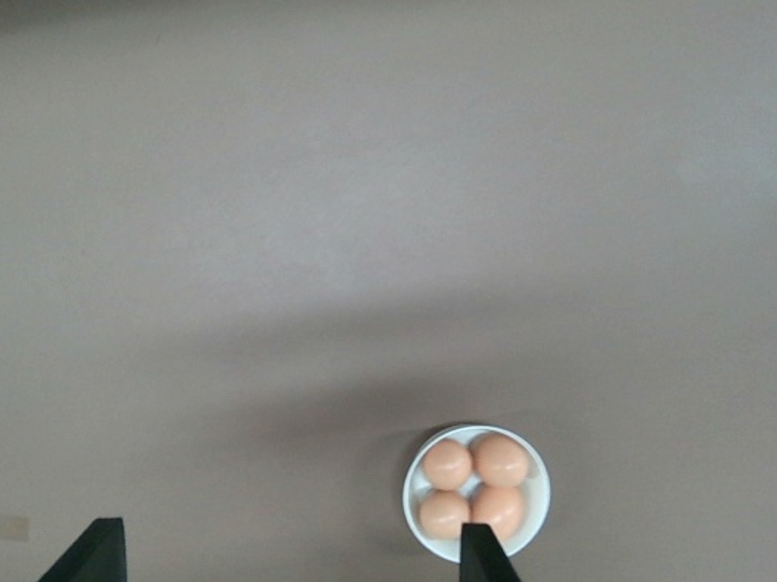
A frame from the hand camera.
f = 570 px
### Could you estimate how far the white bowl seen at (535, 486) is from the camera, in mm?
around 479 millimeters

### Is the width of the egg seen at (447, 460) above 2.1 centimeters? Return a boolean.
true

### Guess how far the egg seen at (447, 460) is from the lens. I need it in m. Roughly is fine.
around 0.46 meters

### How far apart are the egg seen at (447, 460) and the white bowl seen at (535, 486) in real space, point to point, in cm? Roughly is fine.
around 8 centimeters

